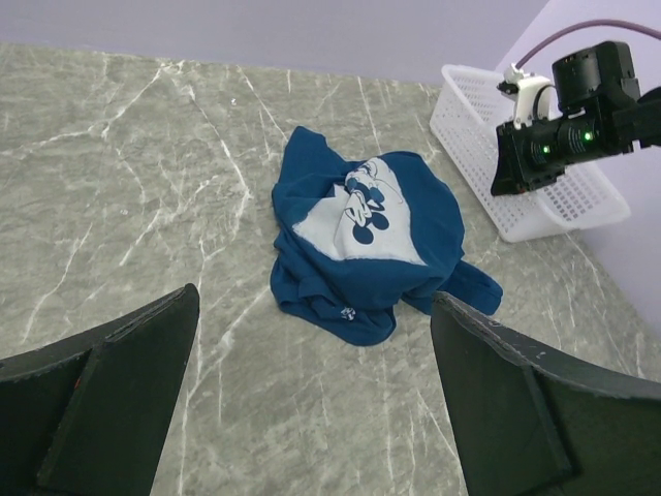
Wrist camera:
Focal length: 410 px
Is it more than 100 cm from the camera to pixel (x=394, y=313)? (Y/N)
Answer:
N.
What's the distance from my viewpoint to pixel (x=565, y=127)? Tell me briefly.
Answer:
Looks like 47 cm.
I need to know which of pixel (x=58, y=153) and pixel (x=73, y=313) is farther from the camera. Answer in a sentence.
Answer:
It's pixel (x=58, y=153).
